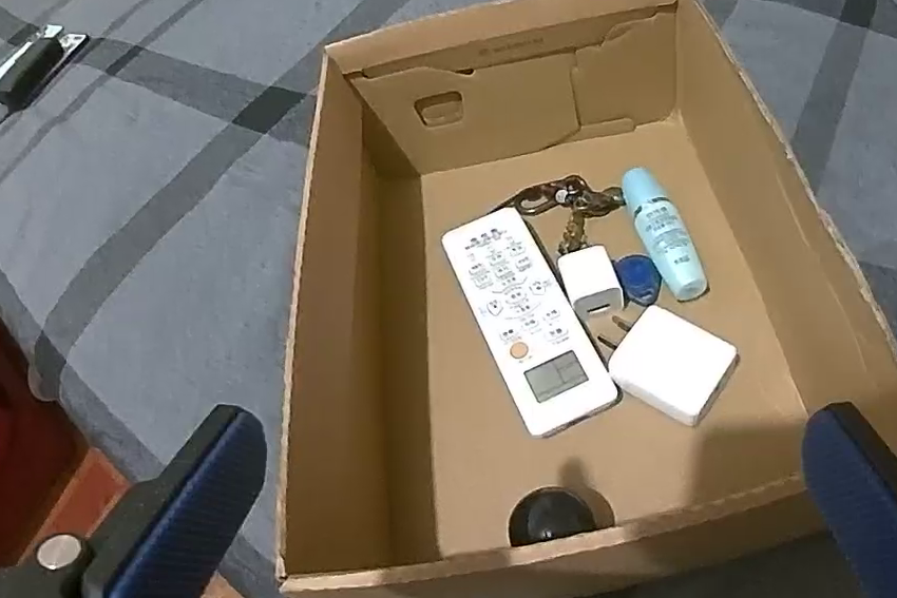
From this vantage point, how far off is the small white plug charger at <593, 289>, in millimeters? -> From where the picture was taken, the small white plug charger at <593, 289> is about 335 millimeters away.
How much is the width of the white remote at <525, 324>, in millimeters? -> The width across the white remote at <525, 324> works out to 48 millimeters.
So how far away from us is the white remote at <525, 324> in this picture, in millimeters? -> Relative to the camera, the white remote at <525, 324> sits at a depth of 334 millimeters.
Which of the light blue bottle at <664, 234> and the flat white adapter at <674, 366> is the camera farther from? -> Of the light blue bottle at <664, 234> and the flat white adapter at <674, 366>, the one farther from the camera is the light blue bottle.
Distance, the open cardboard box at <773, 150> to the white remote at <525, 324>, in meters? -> The distance of the open cardboard box at <773, 150> from the white remote at <525, 324> is about 0.152 meters.
